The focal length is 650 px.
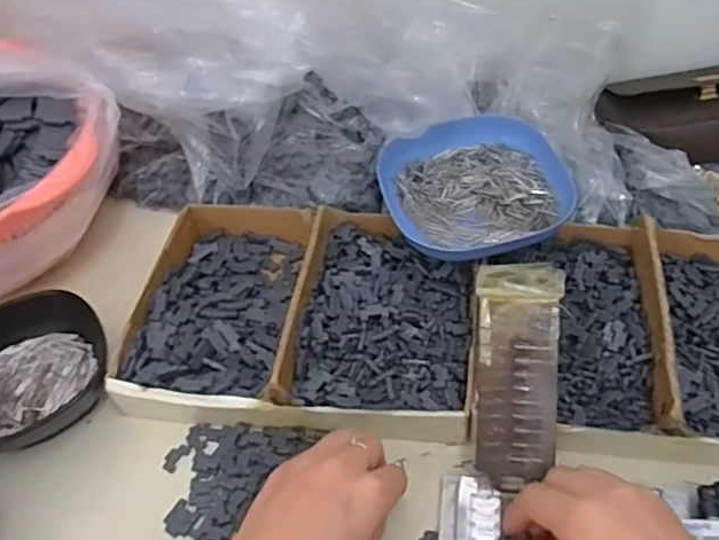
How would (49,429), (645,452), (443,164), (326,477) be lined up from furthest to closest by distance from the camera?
(443,164) → (49,429) → (645,452) → (326,477)

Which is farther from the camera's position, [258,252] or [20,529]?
[258,252]

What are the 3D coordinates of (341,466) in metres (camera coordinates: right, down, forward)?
(-0.008, 0.100, 0.344)

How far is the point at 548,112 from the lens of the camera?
545 mm

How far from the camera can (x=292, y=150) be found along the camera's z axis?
557 millimetres

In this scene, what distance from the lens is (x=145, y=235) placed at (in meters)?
0.59

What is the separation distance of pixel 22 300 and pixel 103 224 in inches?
4.33

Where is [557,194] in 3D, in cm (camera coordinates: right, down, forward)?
(15.5, -5.9, 48.6)

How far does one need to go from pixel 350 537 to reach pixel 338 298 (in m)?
0.17

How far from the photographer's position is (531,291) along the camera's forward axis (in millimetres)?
400

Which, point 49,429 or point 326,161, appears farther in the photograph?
point 326,161

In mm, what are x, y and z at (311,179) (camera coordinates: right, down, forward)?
(-38, -75, 536)

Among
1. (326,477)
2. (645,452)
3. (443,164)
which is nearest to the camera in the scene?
(326,477)

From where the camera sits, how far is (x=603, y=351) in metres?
0.43

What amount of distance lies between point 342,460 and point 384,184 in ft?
0.75

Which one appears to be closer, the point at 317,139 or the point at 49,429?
the point at 49,429

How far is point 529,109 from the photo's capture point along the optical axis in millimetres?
546

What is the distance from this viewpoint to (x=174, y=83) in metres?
0.49

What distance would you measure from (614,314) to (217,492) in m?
0.29

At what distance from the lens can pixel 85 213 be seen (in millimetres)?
516

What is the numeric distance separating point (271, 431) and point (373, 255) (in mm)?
148

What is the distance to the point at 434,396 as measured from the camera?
0.42 m

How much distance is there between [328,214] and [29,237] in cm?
20.6
